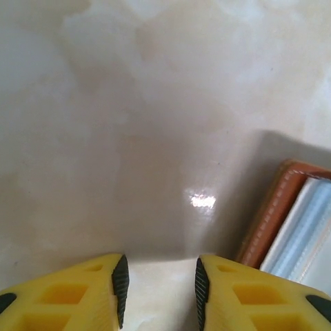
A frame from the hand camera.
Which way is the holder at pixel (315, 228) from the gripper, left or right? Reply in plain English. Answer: Relative to the gripper, the holder at pixel (315, 228) is on the right.
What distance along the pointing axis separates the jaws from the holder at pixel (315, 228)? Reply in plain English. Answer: For the fingertips to be even with the holder at pixel (315, 228), the arm must advance 0.009m.
